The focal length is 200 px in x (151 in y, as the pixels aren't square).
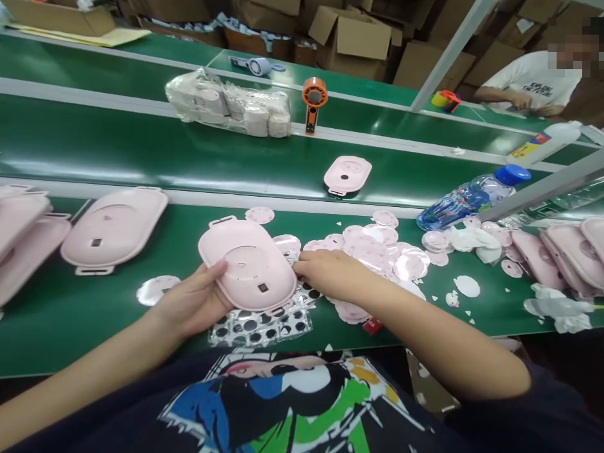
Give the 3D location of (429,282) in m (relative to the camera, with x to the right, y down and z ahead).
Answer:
(0.235, 0.136, 0.337)

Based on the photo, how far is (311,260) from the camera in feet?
0.924

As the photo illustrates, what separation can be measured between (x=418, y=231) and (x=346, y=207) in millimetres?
176

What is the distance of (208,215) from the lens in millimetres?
404

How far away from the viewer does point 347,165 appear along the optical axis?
0.469 m

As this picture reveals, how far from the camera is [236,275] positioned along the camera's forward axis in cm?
29.3

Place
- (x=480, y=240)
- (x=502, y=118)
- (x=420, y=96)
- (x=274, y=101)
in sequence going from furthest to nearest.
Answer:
1. (x=502, y=118)
2. (x=420, y=96)
3. (x=274, y=101)
4. (x=480, y=240)

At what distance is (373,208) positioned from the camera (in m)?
0.423

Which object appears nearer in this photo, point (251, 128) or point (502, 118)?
point (251, 128)

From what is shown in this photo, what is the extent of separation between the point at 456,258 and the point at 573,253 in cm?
21.6

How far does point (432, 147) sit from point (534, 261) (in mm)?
528

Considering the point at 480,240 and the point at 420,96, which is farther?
the point at 420,96

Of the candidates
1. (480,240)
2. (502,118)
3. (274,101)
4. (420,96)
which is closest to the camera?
(480,240)

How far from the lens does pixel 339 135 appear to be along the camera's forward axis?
57.6 cm

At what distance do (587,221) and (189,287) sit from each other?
0.722 metres

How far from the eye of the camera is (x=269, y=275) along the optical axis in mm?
292

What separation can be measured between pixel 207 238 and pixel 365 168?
1.275 ft

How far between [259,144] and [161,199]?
1.043 ft

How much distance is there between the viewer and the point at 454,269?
358 mm

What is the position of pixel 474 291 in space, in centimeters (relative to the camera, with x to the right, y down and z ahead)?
(32.7, 16.6, 33.3)

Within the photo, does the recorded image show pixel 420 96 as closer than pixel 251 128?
No

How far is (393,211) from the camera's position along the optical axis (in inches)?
16.62

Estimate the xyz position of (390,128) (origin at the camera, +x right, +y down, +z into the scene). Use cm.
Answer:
(79.0, -116.5, 168.9)
